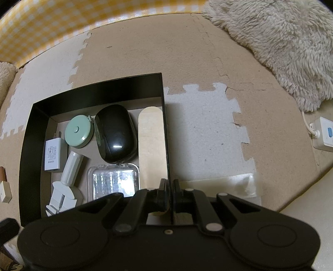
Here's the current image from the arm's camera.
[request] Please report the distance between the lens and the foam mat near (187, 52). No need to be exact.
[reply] About 25 cm
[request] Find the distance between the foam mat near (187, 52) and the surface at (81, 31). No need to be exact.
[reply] About 34 cm
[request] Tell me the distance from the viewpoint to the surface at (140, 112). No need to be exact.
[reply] About 20 cm
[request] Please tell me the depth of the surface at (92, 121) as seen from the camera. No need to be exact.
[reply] About 21 cm
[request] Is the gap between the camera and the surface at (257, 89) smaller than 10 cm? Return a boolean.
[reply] False
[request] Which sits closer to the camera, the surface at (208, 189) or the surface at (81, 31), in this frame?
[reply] The surface at (208, 189)
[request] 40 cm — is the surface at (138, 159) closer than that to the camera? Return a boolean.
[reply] True
